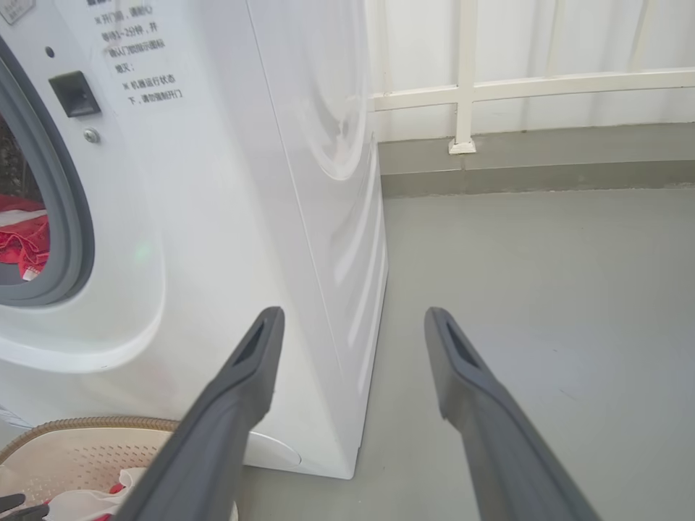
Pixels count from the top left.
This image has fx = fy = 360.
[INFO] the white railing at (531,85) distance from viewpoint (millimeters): 767
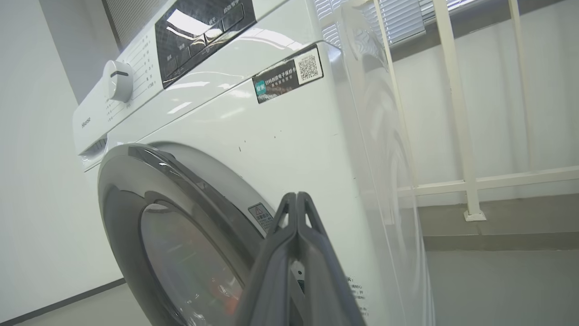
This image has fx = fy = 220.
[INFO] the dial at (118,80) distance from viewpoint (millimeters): 287
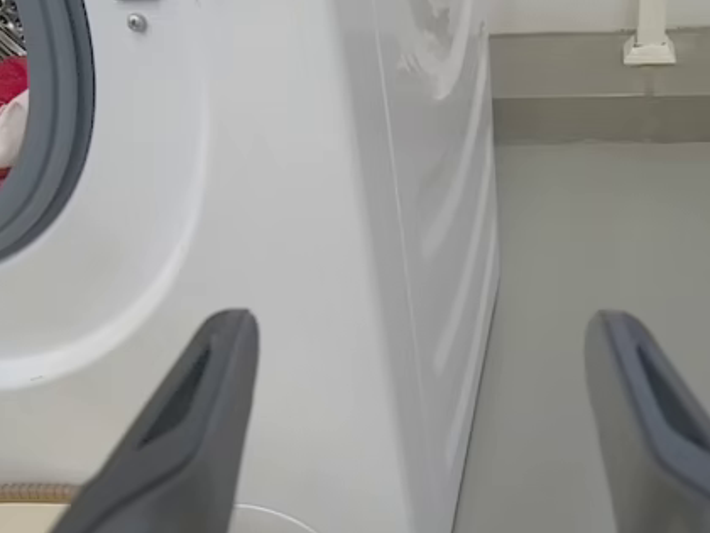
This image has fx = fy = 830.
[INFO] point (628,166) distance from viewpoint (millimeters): 993
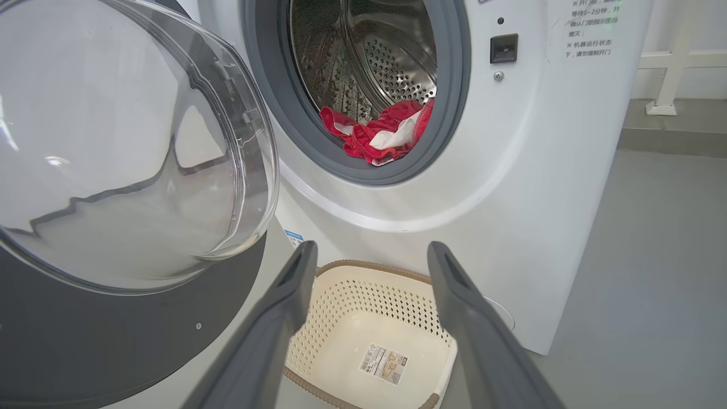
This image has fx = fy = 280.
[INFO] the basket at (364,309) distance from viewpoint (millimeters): 552
